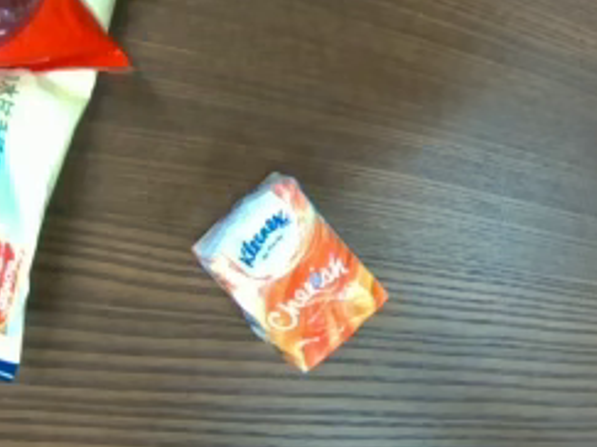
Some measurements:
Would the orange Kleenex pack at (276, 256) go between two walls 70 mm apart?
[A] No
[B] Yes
[B]
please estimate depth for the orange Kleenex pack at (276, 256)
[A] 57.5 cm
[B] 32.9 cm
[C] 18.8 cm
[B]
